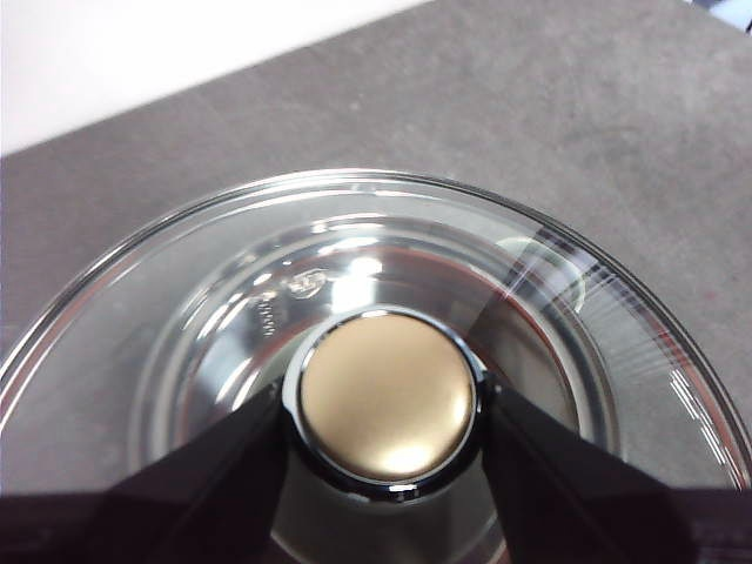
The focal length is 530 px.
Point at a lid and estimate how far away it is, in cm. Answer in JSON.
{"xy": [254, 296], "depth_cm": 19.7}
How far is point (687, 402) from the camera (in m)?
0.17
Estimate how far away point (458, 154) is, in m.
0.58
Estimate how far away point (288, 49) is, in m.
0.69
